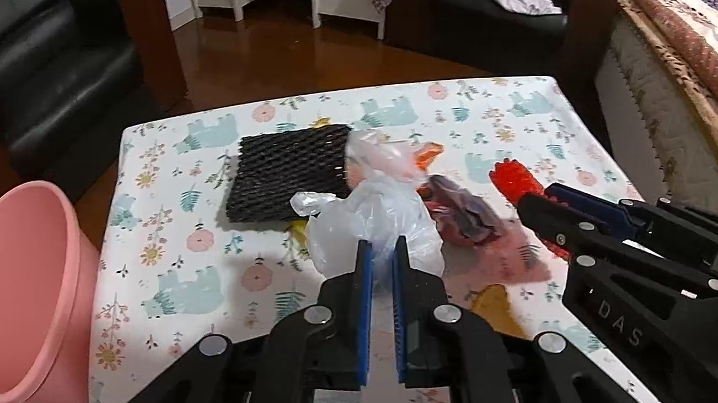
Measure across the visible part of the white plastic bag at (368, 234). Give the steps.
Real span ~ 5.3 cm
Endpoints: (308, 249), (432, 220)
Apparent span = sqrt((432 - 308)**2 + (249 - 220)**2) = 127 px
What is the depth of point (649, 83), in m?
0.720
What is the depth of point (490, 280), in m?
0.225
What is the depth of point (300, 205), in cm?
14.9
